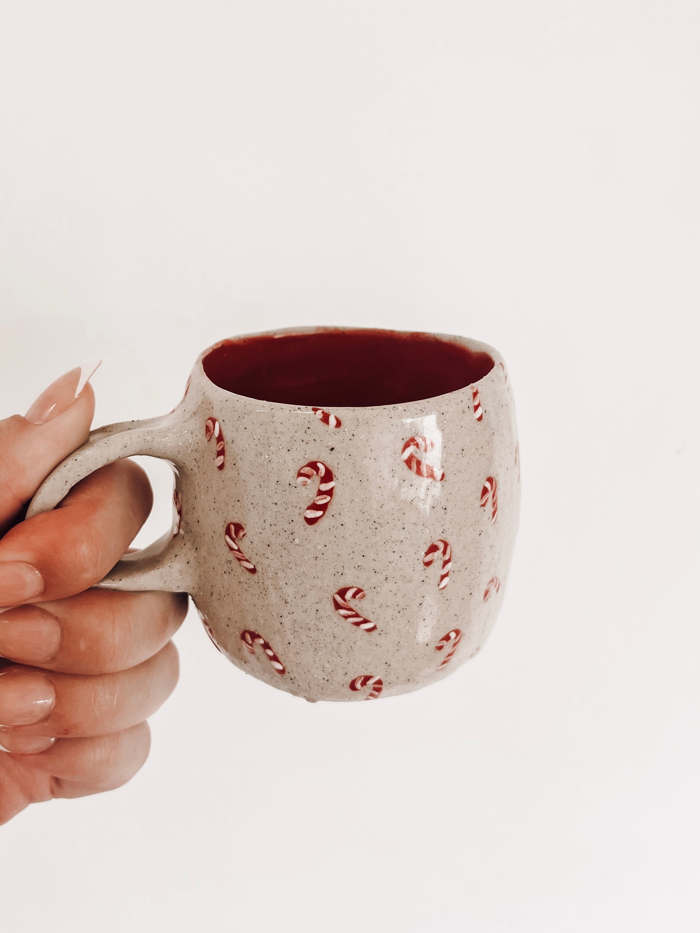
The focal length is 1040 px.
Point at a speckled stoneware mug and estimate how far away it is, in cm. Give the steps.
Pixel: (330, 504)
Opposite edges: (47, 481), (517, 519)
Size in the image = sqrt((517 - 47)**2 + (519 - 481)**2) = 472 px
Real size ~ 11.0 cm
Distance from the camera = focal length * real size / size in the image = 1040 * 11.0 / 472 = 24.2 cm
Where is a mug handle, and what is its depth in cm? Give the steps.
Pixel: (105, 451)
Opposite edges: (99, 427), (166, 590)
Size in the image = sqrt((166 - 99)**2 + (590 - 427)**2) = 176 px
Real size ~ 4.3 cm
Distance from the camera = focal length * real size / size in the image = 1040 * 4.3 / 176 = 25.4 cm
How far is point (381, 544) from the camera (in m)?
0.233
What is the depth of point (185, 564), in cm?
25.9
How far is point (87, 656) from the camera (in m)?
0.273
